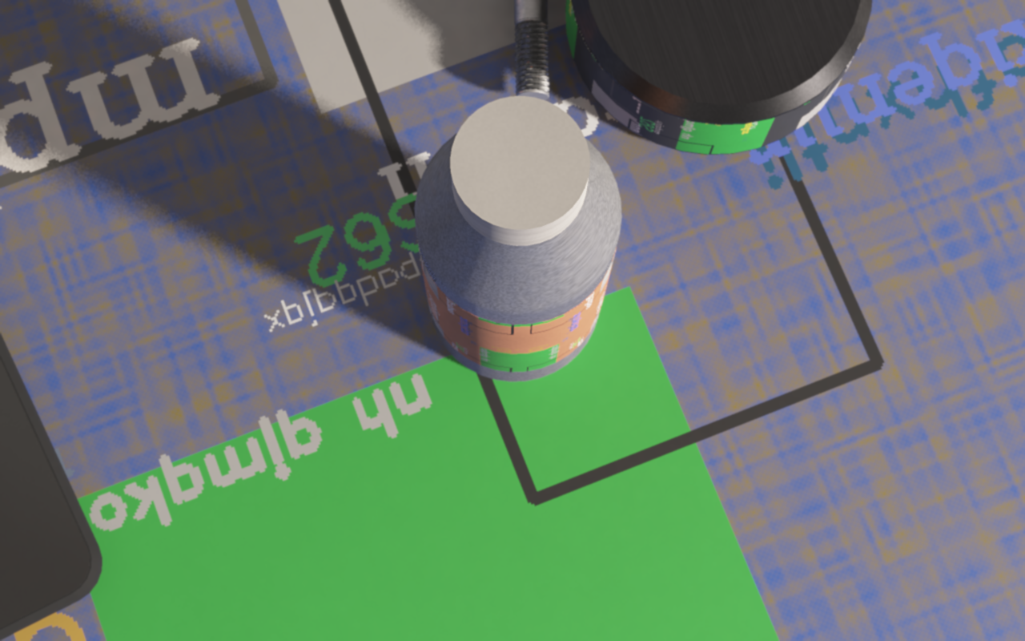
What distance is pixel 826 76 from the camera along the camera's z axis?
0.467m

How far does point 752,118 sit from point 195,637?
0.681 ft

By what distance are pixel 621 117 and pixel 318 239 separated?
0.094 meters

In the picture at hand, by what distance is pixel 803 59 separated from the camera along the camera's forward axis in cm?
46.5

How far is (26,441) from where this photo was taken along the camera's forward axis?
1.533 ft

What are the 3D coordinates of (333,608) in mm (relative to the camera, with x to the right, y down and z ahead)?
(-49, 79, 466)

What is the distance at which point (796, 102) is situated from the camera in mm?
466

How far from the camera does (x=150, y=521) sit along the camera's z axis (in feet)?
1.546

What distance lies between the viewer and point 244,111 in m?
0.498

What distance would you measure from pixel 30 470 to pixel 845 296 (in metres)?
0.233

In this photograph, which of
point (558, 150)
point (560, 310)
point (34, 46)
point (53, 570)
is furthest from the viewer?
point (34, 46)

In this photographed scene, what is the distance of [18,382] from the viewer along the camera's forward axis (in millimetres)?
472

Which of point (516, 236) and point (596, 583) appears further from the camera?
point (596, 583)

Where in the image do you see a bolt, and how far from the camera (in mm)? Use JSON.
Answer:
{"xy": [532, 48], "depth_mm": 488}

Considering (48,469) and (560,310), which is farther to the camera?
(48,469)

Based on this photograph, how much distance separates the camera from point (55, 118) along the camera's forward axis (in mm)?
497

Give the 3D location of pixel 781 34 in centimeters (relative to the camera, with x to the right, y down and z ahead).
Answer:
(7.4, -7.8, 46.7)
